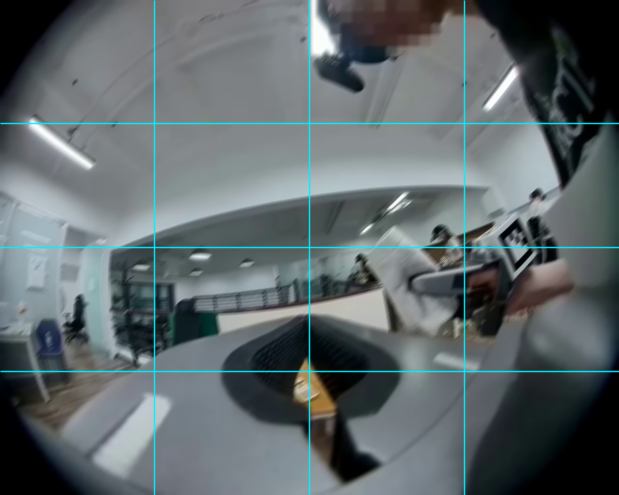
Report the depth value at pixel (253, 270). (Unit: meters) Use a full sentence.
Pixel (253, 270) is at a depth of 6.67 m.
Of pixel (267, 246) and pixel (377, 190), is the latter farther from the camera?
No.
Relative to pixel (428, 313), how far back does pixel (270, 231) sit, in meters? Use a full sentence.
The difference in camera distance, pixel (270, 231) minus pixel (428, 313), is 5.70 m.
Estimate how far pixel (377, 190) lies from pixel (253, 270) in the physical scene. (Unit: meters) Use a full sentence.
A string stretched from pixel (253, 270) to pixel (377, 190) would measure 6.33 m.
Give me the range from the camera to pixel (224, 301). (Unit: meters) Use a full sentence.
Seen from the camera, pixel (224, 301) lies at a depth of 6.51 m.
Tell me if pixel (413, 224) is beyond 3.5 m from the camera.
Yes.
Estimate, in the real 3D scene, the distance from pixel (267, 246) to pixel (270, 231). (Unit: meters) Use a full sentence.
Taking depth into account, pixel (267, 246) and pixel (270, 231) are 0.88 m apart.
